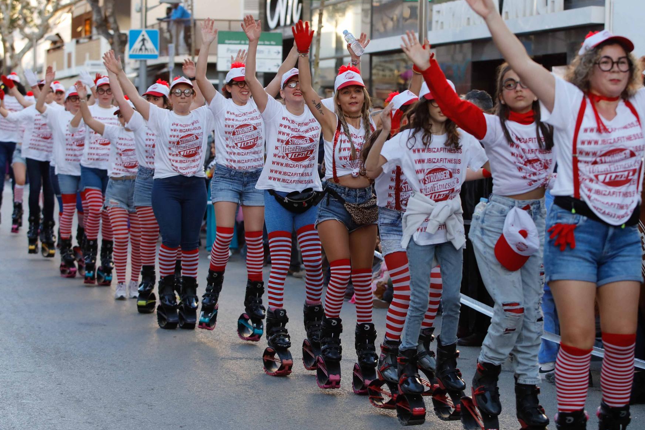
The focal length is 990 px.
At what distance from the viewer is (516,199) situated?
207 inches

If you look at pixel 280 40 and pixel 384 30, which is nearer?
pixel 280 40

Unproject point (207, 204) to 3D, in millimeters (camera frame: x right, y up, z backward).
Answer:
(-1672, 157, -14453)

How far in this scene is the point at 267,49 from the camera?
17.9m

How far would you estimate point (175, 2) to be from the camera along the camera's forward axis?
28923mm

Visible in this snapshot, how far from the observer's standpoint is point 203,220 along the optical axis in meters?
16.5

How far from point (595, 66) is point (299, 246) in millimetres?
3234

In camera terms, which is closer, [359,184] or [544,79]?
[544,79]

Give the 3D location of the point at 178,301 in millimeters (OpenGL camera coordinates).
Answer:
(-1448, -869, -9969)

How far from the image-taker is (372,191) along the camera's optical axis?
6.67 m

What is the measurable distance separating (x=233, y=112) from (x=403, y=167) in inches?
115

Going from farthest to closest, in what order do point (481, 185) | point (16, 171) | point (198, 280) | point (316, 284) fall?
point (16, 171)
point (198, 280)
point (481, 185)
point (316, 284)

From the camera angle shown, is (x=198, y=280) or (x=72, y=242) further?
(x=72, y=242)

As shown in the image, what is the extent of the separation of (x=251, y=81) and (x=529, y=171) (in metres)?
2.70

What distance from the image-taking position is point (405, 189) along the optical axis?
6183 millimetres

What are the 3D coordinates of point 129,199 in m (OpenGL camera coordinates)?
(-2.01, 0.17, -10.31)

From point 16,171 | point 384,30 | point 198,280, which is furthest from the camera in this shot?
point 384,30

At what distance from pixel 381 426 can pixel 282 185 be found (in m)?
2.12

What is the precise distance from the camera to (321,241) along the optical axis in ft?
22.5

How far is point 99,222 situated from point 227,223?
3512 millimetres

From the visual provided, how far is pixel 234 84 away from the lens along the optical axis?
843 cm

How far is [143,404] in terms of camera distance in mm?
6188

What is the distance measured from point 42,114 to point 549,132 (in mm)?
8993
